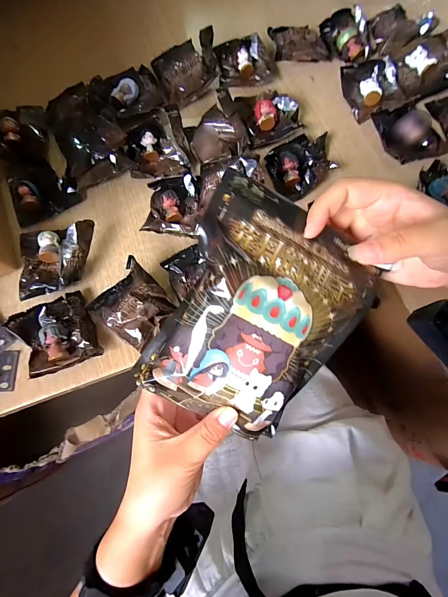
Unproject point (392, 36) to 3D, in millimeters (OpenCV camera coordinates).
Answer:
(254, -396, 449)

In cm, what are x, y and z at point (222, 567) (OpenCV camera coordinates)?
(-0.2, 31.7, 34.9)

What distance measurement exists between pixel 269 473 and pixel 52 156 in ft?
1.724

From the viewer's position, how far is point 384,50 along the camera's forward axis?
0.453 m

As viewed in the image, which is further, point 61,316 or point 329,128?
point 329,128

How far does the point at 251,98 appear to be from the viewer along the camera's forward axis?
43.0cm

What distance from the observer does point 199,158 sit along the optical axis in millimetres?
400

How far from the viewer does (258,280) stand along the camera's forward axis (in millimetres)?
183

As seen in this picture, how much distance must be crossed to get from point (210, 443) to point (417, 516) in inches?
15.69

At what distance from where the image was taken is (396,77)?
432 mm

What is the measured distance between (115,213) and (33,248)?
0.108m

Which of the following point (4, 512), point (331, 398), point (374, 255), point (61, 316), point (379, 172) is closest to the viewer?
point (374, 255)

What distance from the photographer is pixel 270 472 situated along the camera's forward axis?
0.405 metres

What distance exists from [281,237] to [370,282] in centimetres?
7.5

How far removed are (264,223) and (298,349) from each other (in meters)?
0.084

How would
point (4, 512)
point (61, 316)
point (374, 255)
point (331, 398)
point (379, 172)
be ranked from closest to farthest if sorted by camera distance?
point (374, 255)
point (61, 316)
point (379, 172)
point (331, 398)
point (4, 512)

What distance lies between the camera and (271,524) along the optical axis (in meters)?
0.356

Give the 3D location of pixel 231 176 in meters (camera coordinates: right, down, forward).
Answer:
(0.005, -0.077, 0.187)

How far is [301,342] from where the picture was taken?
19.3 centimetres

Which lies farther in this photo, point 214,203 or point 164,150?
point 164,150

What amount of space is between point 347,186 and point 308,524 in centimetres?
36.8

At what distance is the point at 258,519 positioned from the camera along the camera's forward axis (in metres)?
0.367
